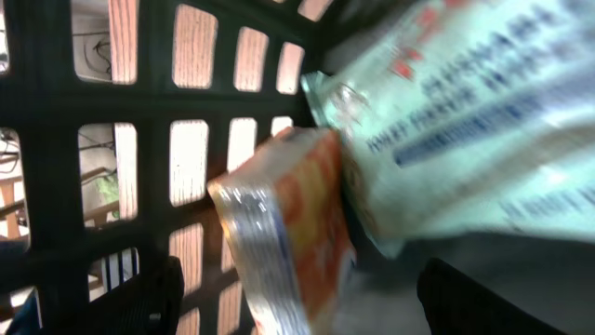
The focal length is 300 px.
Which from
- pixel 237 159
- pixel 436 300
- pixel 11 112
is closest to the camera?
pixel 11 112

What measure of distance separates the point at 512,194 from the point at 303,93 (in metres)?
0.090

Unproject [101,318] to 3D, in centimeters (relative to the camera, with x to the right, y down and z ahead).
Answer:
(-4.0, 3.0, 6.0)

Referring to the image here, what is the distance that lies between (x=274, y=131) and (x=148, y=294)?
0.232 ft

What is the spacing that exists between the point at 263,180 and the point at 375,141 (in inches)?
1.43

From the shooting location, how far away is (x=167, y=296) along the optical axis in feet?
0.293

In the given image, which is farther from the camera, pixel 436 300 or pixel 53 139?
pixel 436 300

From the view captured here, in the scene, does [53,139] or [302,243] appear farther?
[302,243]

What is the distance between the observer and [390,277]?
0.142 metres

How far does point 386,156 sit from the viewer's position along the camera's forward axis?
3.55 inches

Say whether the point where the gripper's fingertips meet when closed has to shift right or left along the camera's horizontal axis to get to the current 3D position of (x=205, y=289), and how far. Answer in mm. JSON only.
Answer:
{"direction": "left", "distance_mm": 35}

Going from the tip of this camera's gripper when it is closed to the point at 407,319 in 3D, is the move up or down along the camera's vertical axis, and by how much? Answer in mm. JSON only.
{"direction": "down", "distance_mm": 39}

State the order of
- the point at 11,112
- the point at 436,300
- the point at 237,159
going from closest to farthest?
1. the point at 11,112
2. the point at 436,300
3. the point at 237,159

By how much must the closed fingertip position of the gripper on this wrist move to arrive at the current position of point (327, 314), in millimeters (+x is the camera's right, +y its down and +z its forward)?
(11, 18, 10)

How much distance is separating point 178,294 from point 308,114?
0.088 m

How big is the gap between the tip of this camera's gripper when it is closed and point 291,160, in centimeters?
3.6

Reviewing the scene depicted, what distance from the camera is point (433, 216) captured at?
0.079 metres

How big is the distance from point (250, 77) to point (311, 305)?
0.078 metres

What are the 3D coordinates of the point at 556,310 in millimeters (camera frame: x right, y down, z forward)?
(98, 54, 114)

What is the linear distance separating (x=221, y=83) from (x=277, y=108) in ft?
0.100

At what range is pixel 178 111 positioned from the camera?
0.272 feet

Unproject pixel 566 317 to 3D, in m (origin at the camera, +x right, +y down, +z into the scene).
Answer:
(0.101, 0.056, 0.113)

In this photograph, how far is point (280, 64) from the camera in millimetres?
113

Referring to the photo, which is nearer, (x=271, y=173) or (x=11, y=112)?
(x=11, y=112)

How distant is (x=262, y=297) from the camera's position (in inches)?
3.90

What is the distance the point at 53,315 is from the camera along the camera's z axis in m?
0.070

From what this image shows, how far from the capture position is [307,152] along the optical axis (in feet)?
0.334
